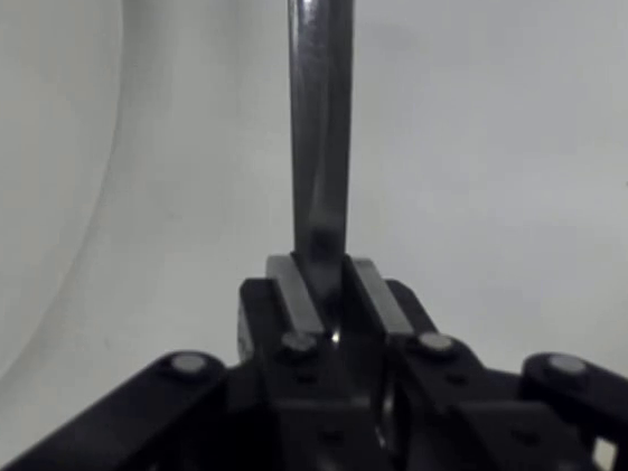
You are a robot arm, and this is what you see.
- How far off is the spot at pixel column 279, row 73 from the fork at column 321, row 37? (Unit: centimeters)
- Estimated: 5.9 cm.
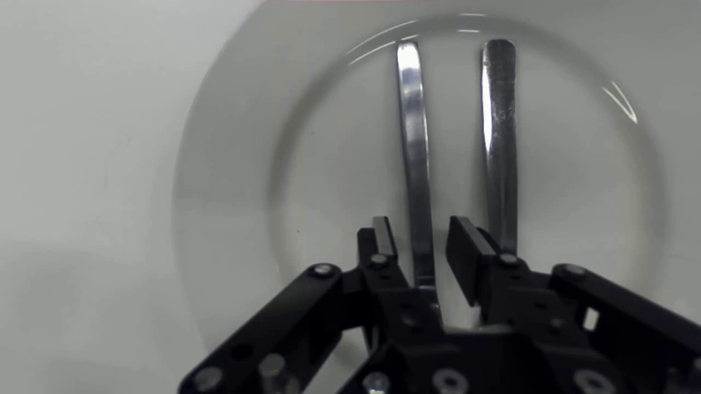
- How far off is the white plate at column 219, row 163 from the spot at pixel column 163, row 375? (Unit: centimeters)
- Estimated: 11.0 cm.
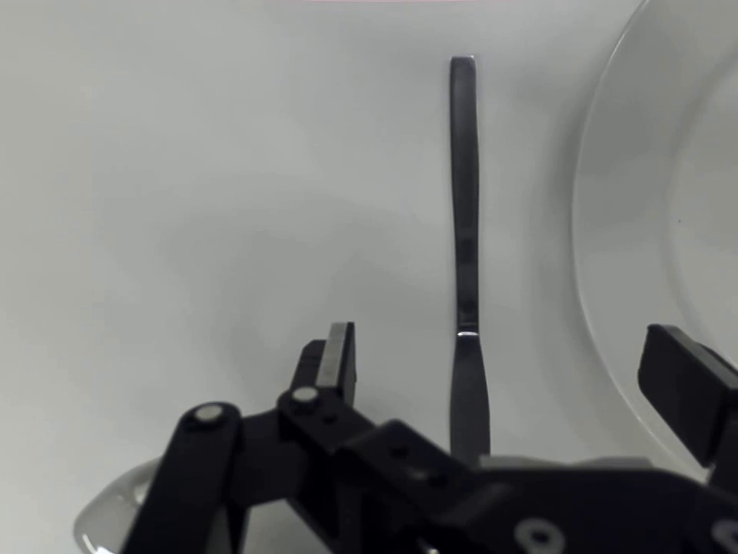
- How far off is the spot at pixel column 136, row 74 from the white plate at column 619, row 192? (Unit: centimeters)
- Estimated: 20.3 cm.
